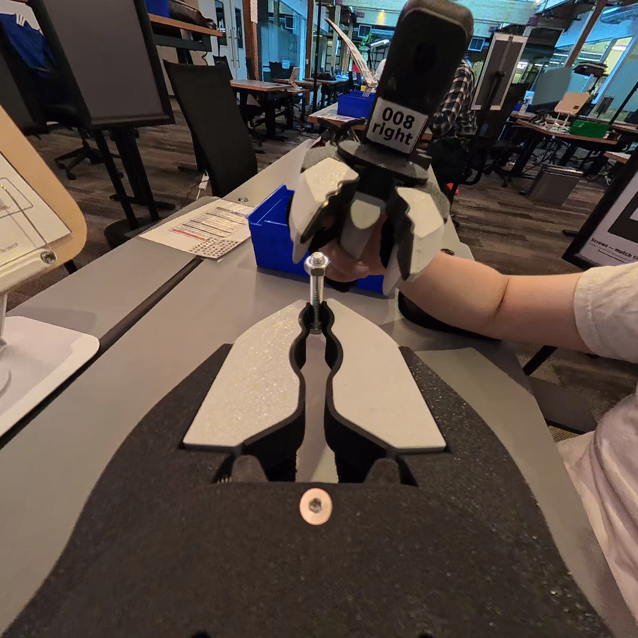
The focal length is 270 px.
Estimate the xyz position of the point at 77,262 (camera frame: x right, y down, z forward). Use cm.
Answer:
(-148.1, -34.8, 164.4)

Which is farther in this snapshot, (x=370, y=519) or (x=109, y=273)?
(x=109, y=273)

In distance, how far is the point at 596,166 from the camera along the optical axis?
410.3 centimetres

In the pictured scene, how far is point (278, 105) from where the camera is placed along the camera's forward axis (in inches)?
179.52

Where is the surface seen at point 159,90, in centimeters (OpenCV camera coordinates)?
(-44.1, -63.1, 73.8)

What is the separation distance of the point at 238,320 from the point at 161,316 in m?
0.115

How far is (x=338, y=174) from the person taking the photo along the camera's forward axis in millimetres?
164

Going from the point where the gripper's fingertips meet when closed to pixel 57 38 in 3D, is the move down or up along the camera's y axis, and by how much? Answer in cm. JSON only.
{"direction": "up", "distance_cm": 56.4}

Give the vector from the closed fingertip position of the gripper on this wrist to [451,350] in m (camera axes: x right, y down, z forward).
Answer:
(0.210, 0.058, 0.277)

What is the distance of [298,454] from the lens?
285mm

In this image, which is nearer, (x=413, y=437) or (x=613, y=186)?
(x=413, y=437)

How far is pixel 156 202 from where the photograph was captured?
2275mm

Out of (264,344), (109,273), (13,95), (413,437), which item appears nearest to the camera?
(413,437)

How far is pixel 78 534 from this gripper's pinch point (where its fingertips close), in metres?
0.115

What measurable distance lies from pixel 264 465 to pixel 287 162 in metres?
1.404

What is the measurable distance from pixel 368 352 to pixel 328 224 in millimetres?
128

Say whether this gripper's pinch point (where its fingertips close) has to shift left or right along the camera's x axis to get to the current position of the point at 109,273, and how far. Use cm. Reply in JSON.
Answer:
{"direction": "left", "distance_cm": 36.9}

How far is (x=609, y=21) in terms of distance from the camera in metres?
4.733

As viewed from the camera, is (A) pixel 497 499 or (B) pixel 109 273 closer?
(A) pixel 497 499

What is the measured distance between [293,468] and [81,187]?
3364mm

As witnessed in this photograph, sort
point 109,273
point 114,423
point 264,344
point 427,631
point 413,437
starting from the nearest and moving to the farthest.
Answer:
point 427,631, point 413,437, point 264,344, point 114,423, point 109,273

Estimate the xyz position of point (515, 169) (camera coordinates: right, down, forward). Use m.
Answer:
(3.009, -2.287, 4.098)

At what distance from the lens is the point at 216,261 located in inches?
21.16

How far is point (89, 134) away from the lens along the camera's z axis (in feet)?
10.848

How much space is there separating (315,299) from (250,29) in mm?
6792

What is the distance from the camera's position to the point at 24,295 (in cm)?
139.4

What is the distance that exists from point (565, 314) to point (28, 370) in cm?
65.3
